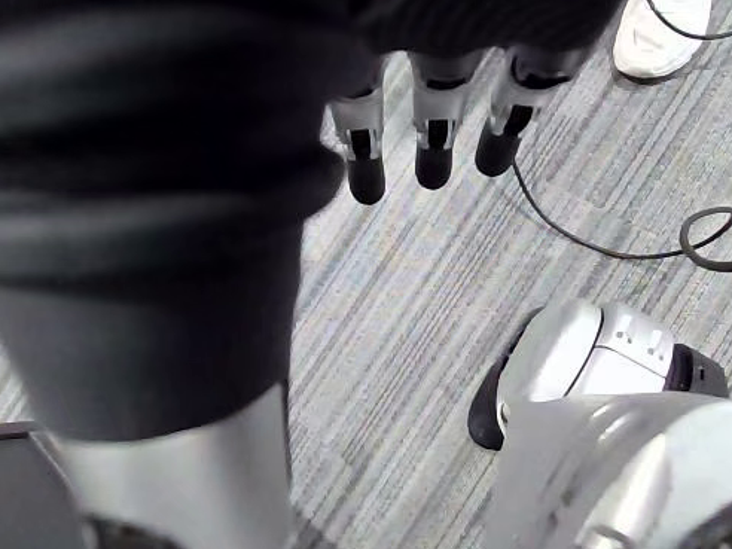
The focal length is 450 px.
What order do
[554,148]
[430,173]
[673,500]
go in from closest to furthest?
[673,500] → [430,173] → [554,148]

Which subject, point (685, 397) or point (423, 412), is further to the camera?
point (423, 412)

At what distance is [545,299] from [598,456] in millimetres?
470

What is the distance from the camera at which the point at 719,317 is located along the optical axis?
52.8 centimetres

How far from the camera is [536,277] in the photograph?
0.591 metres

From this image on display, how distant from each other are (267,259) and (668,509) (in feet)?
0.369

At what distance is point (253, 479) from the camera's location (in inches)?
2.72

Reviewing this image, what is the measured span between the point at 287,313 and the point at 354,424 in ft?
1.896

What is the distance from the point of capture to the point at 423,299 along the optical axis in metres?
0.620

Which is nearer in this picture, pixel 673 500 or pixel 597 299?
pixel 673 500

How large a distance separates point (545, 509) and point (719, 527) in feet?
0.260

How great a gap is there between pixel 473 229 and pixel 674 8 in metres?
0.391

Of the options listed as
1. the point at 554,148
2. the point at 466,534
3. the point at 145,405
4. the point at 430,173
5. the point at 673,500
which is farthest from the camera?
the point at 554,148

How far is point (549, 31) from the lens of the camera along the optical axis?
0.221 ft

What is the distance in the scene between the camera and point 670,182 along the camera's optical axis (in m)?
0.576

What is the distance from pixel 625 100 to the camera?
614 millimetres

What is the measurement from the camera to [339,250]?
0.671 metres

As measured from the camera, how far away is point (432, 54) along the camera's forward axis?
0.220ft

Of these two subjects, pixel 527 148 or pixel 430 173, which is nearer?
pixel 430 173

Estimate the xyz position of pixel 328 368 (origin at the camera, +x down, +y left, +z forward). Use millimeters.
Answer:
(133, 53, 638)

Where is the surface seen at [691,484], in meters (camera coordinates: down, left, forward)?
(0.050, -0.078, 0.104)

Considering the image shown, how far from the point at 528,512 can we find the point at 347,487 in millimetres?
471

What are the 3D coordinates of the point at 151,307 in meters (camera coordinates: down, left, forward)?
(0.004, 0.023, 0.049)
